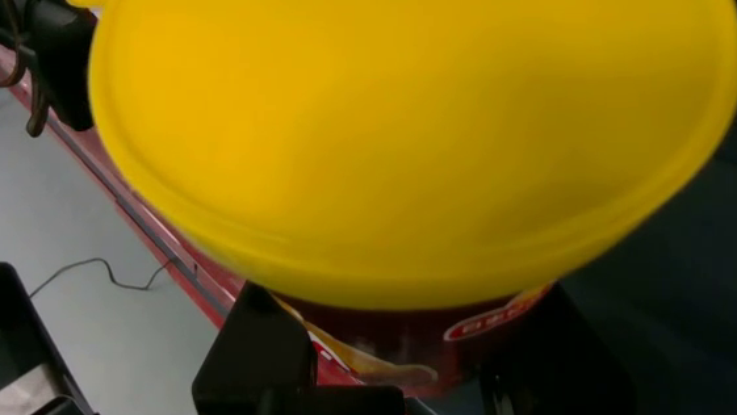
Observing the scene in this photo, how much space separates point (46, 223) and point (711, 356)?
1.937 metres

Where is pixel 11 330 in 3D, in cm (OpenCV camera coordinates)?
(-37.7, 13.0, 44.2)

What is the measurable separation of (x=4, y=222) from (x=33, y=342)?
1.578 m

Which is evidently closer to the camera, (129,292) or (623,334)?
(623,334)

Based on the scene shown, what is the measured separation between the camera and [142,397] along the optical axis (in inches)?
46.01

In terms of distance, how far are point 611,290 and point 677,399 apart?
6.1cm

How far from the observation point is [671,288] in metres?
0.259

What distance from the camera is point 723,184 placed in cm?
30.5

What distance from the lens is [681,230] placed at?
0.284 meters

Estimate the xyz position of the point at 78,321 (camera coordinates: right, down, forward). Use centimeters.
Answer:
(-92.0, 36.1, 133.4)

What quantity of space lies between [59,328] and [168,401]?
0.488 metres

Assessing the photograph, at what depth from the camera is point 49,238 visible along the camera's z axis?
1536mm

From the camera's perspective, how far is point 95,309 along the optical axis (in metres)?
1.349

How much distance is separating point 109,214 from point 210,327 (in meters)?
0.676

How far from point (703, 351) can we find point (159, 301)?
1.386m

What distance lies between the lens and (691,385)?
0.227 metres

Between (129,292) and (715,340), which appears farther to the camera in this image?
(129,292)

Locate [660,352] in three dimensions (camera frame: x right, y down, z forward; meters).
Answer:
(0.156, 0.078, 0.237)

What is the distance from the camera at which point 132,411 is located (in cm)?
115.1

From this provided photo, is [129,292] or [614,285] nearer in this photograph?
[614,285]

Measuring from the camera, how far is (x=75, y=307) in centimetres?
136.3
